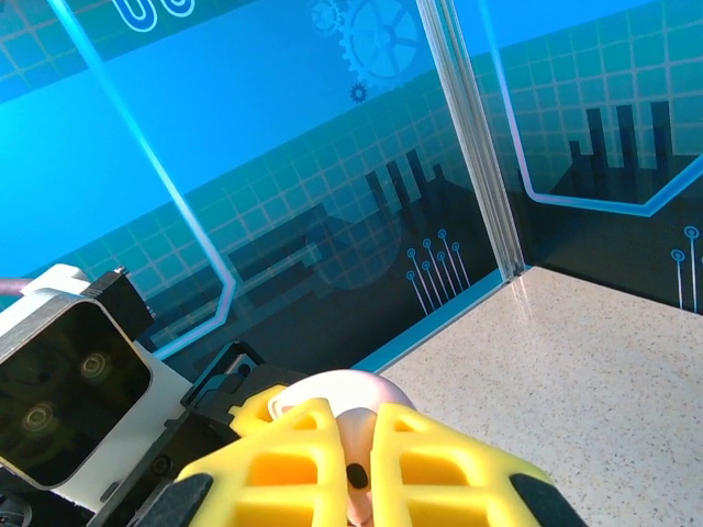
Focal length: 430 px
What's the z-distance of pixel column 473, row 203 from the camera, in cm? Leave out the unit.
83.9

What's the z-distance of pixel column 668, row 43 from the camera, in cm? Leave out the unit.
46.6

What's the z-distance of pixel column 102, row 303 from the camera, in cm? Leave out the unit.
13.8

